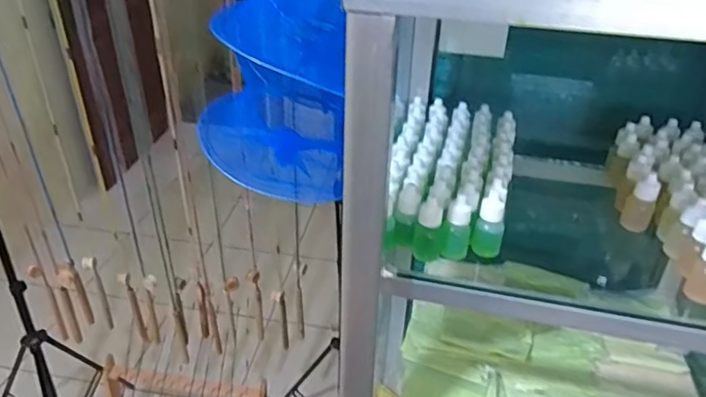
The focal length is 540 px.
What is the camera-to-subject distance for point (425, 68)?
58.8 centimetres

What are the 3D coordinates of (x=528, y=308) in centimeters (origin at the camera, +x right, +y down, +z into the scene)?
(14.4, 9.0, 44.5)

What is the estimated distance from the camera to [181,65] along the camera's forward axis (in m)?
1.022

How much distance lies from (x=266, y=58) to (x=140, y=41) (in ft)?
1.565

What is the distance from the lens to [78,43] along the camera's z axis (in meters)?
0.975

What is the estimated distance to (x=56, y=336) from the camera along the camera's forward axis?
1391 mm

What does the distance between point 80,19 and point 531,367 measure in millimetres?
902

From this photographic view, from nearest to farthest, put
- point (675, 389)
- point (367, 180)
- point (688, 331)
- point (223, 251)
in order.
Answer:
point (367, 180) < point (688, 331) < point (675, 389) < point (223, 251)

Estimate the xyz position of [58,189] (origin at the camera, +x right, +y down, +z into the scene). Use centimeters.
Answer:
(-61.6, -2.0, 114.0)

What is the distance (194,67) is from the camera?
1.028 metres

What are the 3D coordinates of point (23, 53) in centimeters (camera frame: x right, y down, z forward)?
(-60.3, -26.4, 99.7)

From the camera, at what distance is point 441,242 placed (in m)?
0.439

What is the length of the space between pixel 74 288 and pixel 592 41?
1228 millimetres

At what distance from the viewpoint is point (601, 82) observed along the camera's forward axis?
0.715 meters

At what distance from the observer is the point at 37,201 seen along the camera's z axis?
3.788 feet

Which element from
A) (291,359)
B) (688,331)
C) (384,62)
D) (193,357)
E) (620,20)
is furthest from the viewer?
(291,359)

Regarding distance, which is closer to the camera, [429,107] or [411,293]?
[411,293]

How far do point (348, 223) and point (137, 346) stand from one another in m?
1.331

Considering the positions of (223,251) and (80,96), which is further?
(223,251)

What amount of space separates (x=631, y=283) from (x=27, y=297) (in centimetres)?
131.8

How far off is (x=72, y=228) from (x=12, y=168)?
0.179 metres

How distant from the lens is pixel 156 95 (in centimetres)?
105.5

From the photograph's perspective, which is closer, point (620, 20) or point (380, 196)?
point (620, 20)
